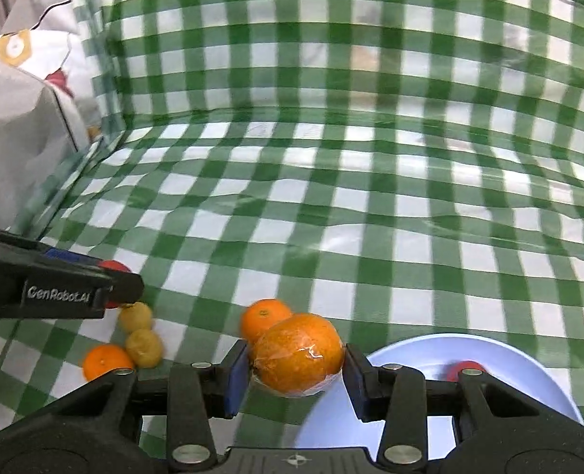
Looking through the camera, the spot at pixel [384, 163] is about 0.38m away.
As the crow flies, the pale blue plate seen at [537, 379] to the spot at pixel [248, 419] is 0.20m.
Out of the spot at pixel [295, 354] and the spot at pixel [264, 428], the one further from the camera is the spot at pixel [264, 428].
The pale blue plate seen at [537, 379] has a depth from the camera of 0.19m.
